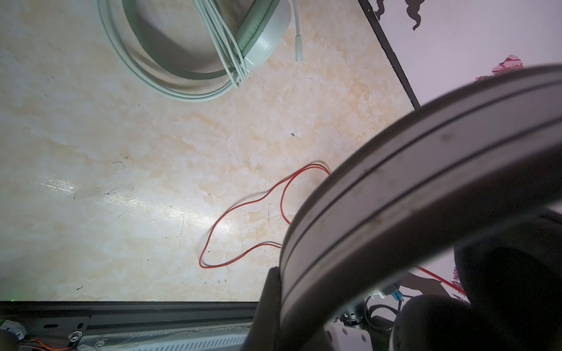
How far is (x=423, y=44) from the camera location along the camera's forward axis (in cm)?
48.2

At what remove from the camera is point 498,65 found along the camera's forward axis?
43.8cm

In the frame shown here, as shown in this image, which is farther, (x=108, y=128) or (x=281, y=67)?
(x=281, y=67)

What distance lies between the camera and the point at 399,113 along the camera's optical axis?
60.5 cm

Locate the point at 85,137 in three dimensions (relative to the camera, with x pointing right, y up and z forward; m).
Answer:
(-0.268, 0.037, 0.264)

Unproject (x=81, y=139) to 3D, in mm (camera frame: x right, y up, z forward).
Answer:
(-271, 34, 263)

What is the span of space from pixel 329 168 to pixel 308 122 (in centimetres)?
14.1

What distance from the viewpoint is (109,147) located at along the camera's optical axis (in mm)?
280

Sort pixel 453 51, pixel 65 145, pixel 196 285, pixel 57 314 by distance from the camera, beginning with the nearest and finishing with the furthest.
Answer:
1. pixel 65 145
2. pixel 57 314
3. pixel 196 285
4. pixel 453 51

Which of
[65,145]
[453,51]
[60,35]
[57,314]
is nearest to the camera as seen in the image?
[60,35]

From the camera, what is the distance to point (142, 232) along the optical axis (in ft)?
1.108

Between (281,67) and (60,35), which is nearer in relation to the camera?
(60,35)

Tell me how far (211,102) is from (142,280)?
1.088 ft

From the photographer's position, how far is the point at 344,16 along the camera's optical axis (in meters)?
0.405

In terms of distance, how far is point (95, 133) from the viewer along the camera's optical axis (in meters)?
0.268

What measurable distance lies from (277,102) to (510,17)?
0.438m

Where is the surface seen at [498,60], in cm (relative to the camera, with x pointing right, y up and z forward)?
(46.9, 21.7, 42.9)

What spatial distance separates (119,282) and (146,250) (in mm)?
66

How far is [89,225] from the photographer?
0.297m

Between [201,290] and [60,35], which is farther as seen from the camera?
[201,290]

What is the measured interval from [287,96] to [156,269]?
0.401m

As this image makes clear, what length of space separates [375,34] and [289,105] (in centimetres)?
28.8

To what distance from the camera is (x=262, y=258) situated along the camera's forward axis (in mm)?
502
